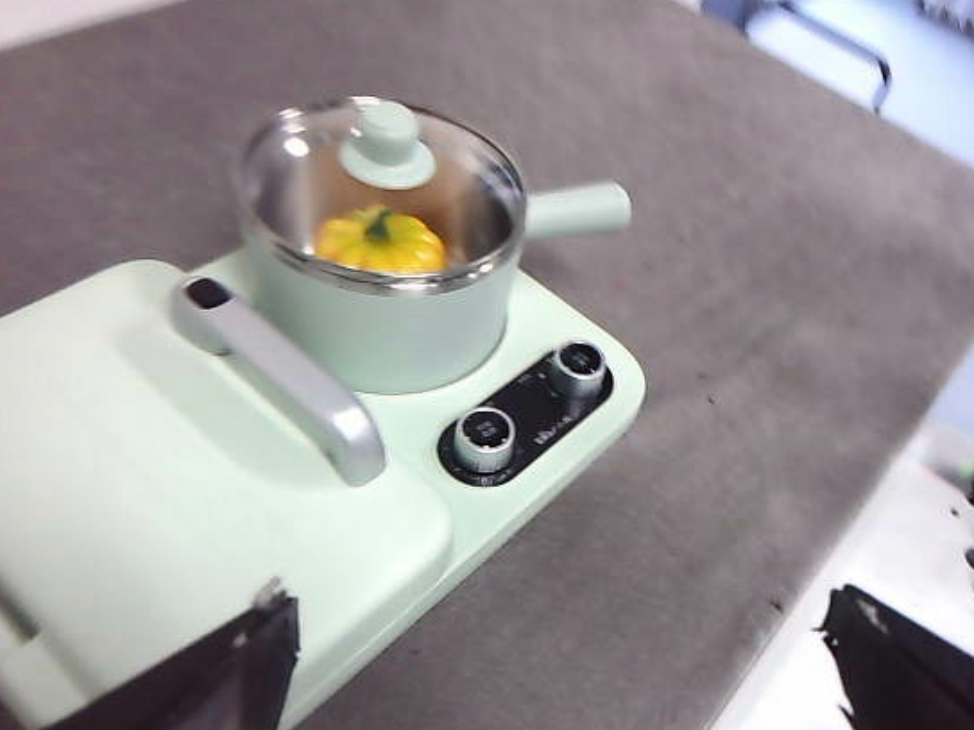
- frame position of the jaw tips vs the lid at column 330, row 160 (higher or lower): lower
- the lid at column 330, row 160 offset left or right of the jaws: 0.13 m left
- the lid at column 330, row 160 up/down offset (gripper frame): 0.05 m up
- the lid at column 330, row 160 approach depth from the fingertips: 0.37 m
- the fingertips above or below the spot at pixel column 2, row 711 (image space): above
